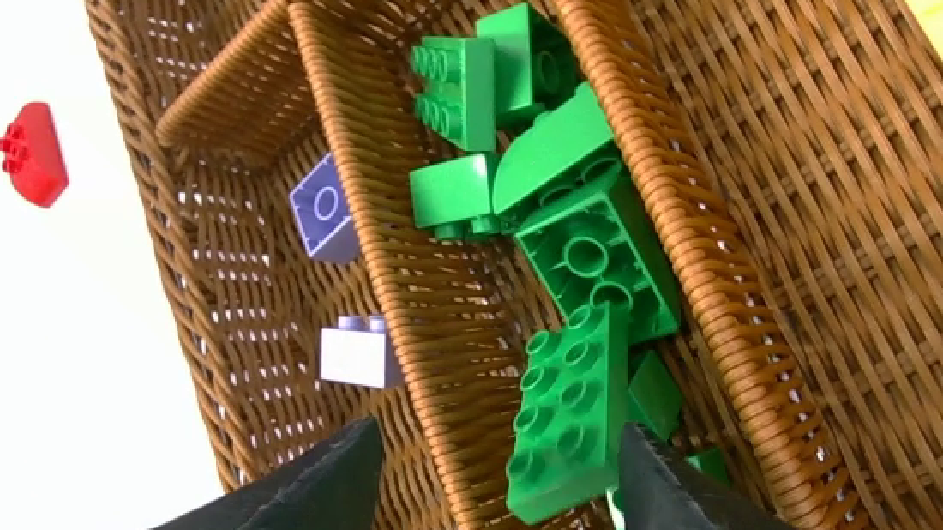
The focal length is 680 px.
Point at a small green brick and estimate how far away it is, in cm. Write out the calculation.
Location: (456, 107)
Edges: (452, 37), (455, 142)
Size in the image = sqrt((455 - 452)**2 + (142 - 37)**2) = 105 px
Real size ~ 3.2 cm
Depth = focal length * real size / size in the image = 680 * 3.2 / 105 = 20.7 cm
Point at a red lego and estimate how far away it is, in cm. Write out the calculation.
Location: (30, 143)
Edges: (19, 111), (44, 206)
Size in the image = sqrt((44 - 19)**2 + (206 - 111)**2) = 98 px
Real size ~ 5.9 cm
Depth = focal length * real size / size in the image = 680 * 5.9 / 98 = 40.9 cm
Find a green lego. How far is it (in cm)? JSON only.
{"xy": [570, 421], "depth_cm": 16.9}
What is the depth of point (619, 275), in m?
0.196
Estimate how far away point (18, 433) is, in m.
0.470
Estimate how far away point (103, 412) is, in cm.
40.8
